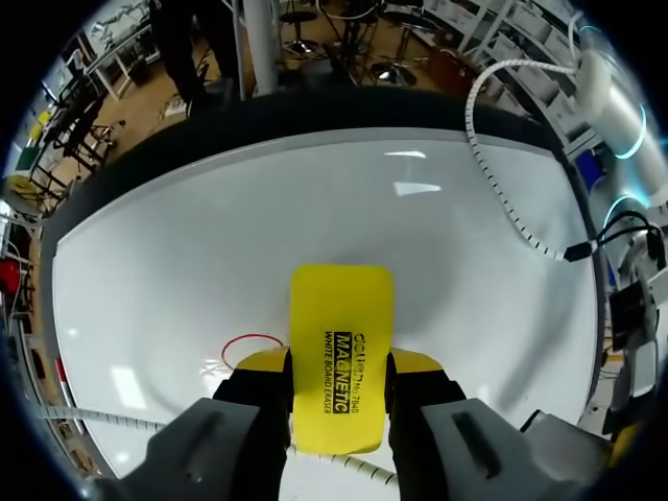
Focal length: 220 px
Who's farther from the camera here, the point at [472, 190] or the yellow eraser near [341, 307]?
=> point at [472, 190]
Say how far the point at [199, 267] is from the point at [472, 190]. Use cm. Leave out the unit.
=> 23.7
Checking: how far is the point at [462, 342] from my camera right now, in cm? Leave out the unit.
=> 14.3
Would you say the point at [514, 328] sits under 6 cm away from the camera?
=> no
